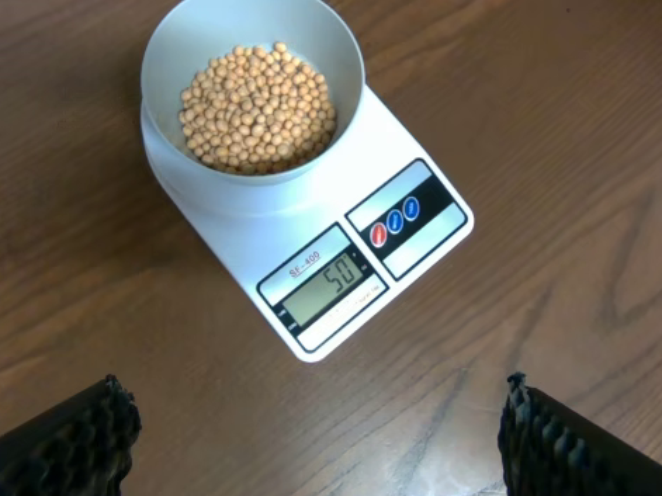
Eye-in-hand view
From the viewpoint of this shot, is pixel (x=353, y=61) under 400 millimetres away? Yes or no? yes
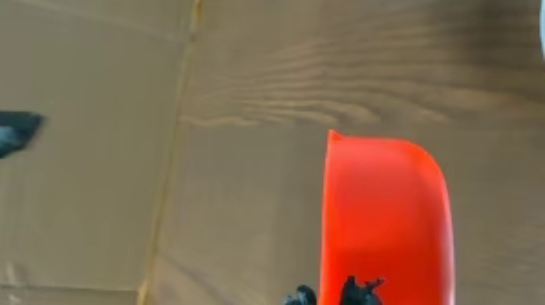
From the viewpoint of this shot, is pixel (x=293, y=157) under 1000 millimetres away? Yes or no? yes
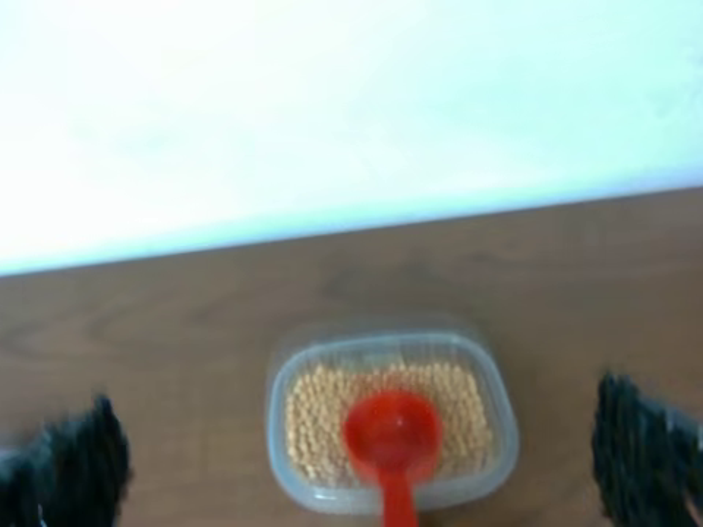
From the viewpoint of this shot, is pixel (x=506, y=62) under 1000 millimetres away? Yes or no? yes
